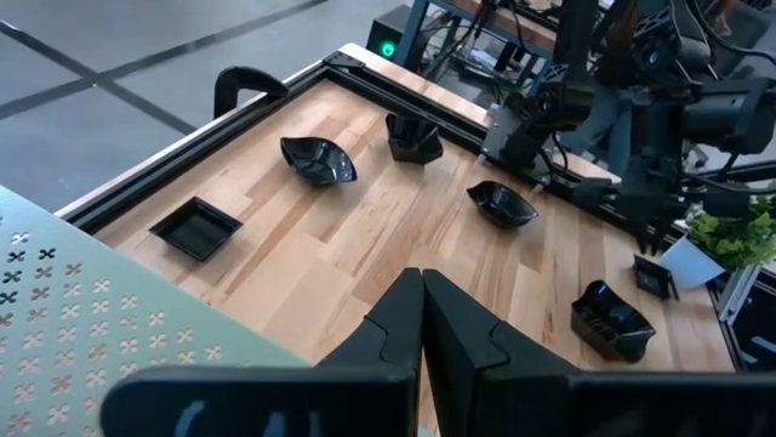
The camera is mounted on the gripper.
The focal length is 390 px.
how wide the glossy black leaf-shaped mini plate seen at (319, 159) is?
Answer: 0.082 metres
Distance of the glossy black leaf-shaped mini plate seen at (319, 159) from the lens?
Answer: 0.513 metres
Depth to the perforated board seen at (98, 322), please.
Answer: 0.175 metres
